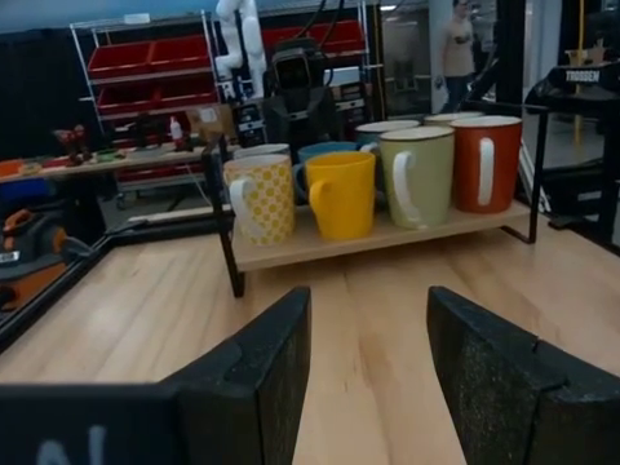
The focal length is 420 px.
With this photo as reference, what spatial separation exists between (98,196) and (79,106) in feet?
4.018

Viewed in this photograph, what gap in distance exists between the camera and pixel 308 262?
1.923 ft

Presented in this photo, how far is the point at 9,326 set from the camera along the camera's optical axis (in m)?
0.511

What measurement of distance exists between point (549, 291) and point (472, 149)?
8.13 inches

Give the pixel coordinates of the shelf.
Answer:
[311, 246]

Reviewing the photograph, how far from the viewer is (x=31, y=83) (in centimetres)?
460.1

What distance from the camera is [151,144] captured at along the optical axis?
4059 mm

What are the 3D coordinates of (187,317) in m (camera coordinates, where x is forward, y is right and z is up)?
(0.493, -0.140, -0.098)

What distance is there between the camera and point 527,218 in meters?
0.540

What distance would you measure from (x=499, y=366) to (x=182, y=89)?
489.6 centimetres

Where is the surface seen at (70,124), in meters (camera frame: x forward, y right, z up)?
(4.627, -2.544, 1.149)

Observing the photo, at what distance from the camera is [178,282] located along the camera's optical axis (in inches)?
23.12

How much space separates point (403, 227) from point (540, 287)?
0.587 feet

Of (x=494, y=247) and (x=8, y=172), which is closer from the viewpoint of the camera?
(x=494, y=247)

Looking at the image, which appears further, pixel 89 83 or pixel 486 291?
pixel 89 83

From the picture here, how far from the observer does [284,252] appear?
20.55 inches

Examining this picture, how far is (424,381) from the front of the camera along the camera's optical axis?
338mm

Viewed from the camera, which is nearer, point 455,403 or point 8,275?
point 455,403
